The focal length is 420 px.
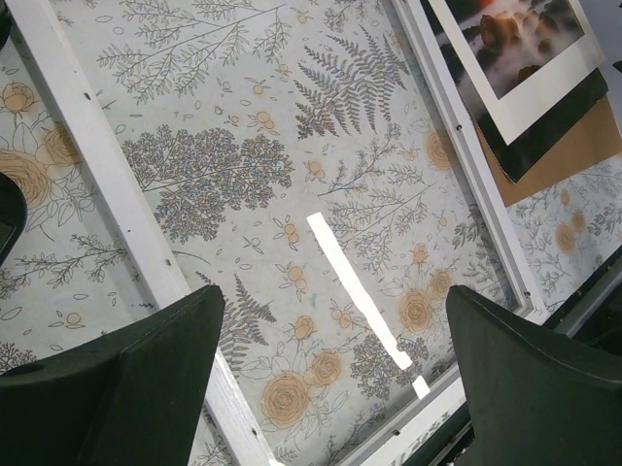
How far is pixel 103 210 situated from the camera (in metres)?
0.293

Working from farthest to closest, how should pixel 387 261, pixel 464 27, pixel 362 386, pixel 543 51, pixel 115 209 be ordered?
pixel 543 51 > pixel 464 27 > pixel 387 261 > pixel 362 386 > pixel 115 209

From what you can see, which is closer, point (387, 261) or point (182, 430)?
point (182, 430)

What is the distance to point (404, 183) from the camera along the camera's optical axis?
1.333 feet

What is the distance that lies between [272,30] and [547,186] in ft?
1.234

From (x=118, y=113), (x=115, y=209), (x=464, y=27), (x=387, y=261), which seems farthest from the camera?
(x=464, y=27)

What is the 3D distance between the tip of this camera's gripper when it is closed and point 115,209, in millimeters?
185

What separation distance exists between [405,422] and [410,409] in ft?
0.049

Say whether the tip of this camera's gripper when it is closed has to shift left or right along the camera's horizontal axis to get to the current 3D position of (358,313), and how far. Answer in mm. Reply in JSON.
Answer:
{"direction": "right", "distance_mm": 32}

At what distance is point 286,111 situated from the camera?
362 mm

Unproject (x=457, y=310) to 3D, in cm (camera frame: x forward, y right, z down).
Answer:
(13.3, 4.8, 2.5)

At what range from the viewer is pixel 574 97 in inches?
21.71

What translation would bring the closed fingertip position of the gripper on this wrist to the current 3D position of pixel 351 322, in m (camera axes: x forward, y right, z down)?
(0.211, 0.026, 0.058)

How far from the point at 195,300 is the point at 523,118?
19.76 inches

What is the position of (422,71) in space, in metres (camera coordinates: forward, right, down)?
(0.422, 0.115, -0.166)

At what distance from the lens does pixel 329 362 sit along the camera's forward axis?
346mm

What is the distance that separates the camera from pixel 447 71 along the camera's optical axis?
0.418 meters

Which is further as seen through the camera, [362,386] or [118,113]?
[362,386]

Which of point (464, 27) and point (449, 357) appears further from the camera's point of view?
point (464, 27)

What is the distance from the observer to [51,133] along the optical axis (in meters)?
0.286

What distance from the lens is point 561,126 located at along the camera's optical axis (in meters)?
0.529

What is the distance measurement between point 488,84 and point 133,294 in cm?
43.5

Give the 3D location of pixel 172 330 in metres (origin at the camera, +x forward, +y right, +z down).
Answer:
(0.106, -0.034, 0.024)

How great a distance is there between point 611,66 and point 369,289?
1.941 feet

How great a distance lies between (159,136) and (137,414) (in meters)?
0.262

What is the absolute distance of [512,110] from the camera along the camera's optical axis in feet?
1.609

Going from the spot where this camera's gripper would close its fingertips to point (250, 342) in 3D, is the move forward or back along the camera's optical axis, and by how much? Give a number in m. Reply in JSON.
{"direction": "forward", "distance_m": 0.172}
